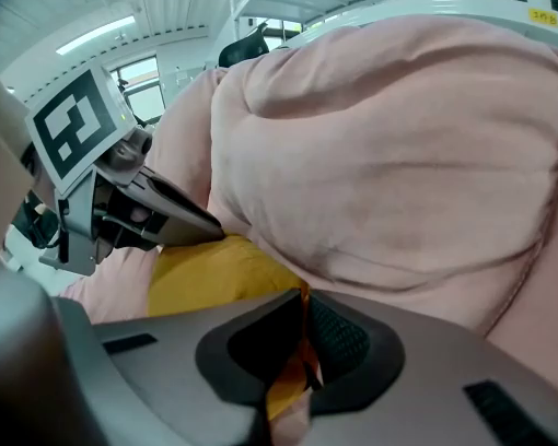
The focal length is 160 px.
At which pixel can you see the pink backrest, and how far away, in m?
[411,153], 0.049 m

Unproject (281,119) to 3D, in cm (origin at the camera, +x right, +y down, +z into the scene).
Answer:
(0.0, -7.3, 10.4)

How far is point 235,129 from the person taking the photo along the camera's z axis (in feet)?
0.49

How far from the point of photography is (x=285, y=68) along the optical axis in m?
0.09

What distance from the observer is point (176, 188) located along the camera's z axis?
168mm

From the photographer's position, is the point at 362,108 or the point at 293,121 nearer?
the point at 362,108

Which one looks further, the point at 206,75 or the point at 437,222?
the point at 206,75

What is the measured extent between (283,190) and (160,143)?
0.27 m

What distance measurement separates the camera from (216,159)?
200mm

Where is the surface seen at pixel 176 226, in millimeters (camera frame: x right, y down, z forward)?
(-84, 4, 127)

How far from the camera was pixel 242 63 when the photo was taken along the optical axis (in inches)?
5.85

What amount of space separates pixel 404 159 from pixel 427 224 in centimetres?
2.9

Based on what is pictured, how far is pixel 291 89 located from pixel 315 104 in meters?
0.02

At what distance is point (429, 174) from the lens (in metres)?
0.05

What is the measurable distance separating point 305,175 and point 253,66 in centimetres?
14.0

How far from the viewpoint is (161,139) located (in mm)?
239

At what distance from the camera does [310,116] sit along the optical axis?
0.280 feet

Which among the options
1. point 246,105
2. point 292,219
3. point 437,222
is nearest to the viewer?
point 437,222
